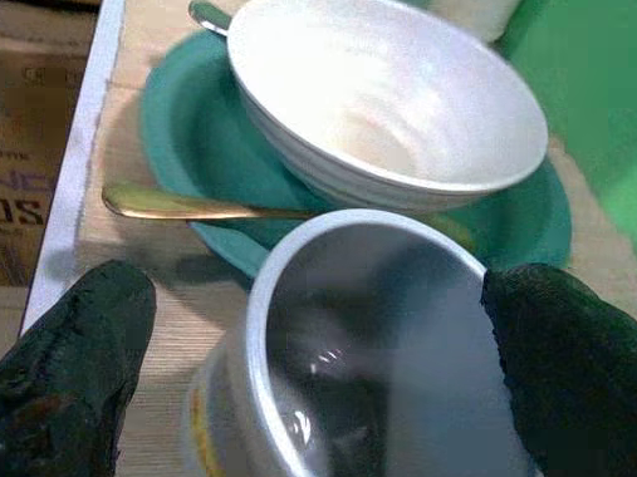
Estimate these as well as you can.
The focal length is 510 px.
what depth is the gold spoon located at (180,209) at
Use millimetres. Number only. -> 192
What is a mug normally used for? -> Holding drinks
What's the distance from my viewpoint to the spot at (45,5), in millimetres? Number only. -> 599
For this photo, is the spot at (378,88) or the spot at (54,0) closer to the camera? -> spot at (378,88)
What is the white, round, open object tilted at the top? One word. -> Bowl
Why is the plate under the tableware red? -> The plate isn't red; it is teal green.
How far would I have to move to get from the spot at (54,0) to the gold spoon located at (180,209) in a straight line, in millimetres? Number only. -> 566
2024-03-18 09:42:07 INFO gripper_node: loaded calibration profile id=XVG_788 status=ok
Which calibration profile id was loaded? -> XVG_788
